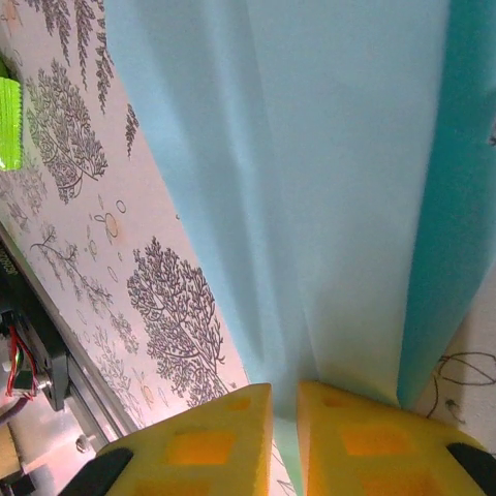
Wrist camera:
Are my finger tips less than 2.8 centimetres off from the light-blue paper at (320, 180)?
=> no
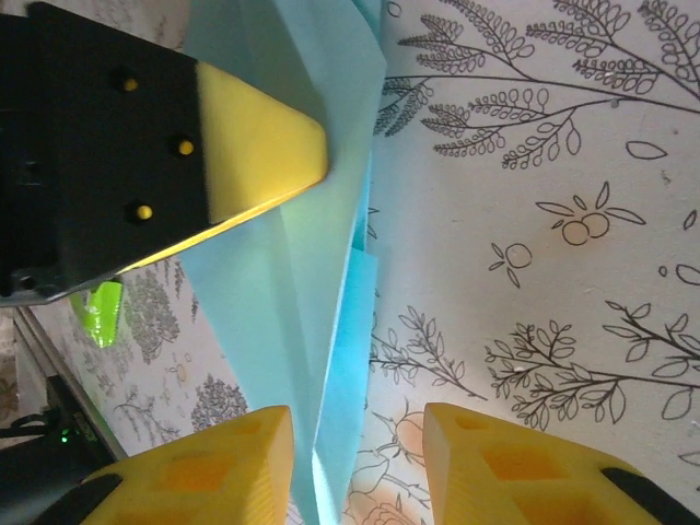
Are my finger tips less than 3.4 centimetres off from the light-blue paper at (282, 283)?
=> no
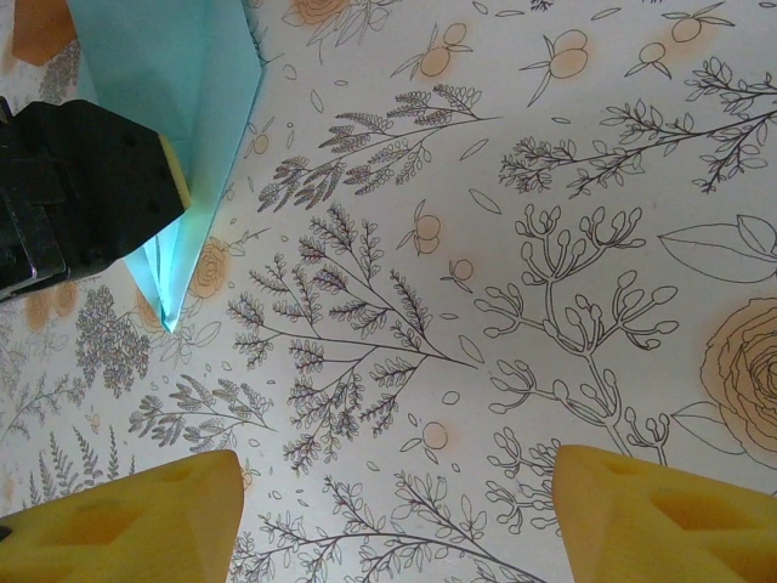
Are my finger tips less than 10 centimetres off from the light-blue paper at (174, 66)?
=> no
